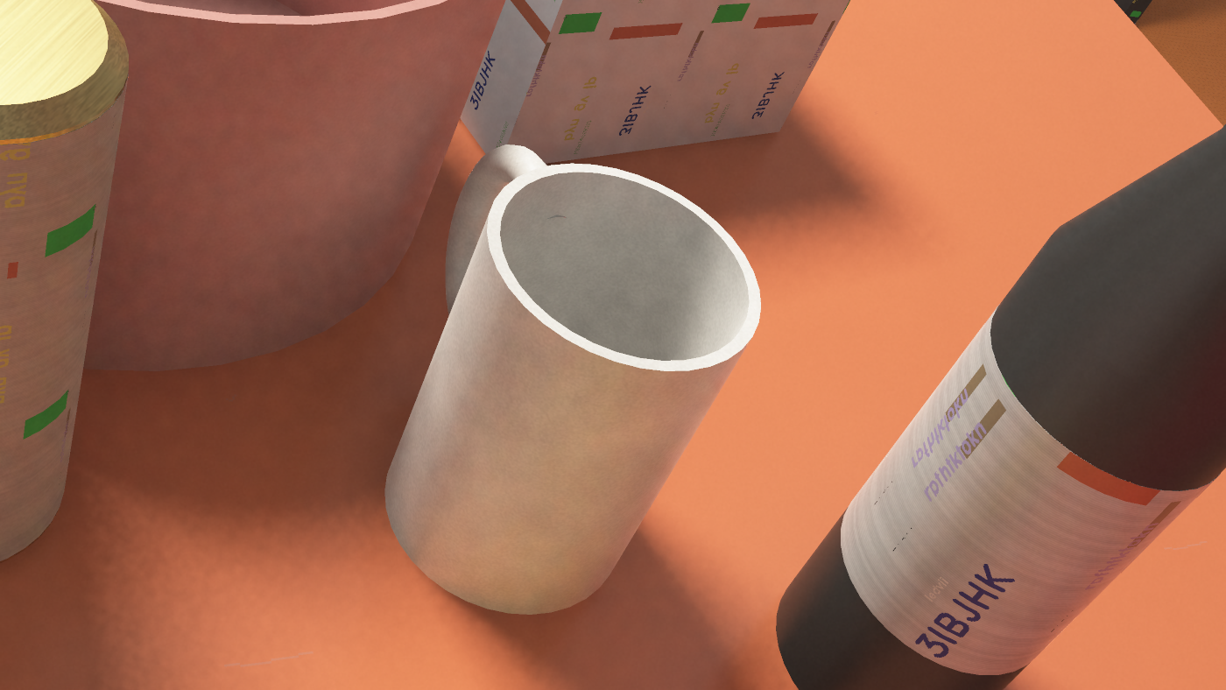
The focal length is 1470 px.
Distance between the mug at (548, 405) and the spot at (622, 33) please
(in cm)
About 19.2 cm.

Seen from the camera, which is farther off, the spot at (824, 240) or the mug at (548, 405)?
The spot at (824, 240).

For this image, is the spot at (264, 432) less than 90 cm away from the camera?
Yes.

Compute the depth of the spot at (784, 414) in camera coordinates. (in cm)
About 46.1 cm.

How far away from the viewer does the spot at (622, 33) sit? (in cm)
About 47.5 cm.

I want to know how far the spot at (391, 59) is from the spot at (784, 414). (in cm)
About 18.1 cm.

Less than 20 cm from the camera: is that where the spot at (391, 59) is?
No.

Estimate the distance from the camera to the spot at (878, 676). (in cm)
About 36.7 cm.

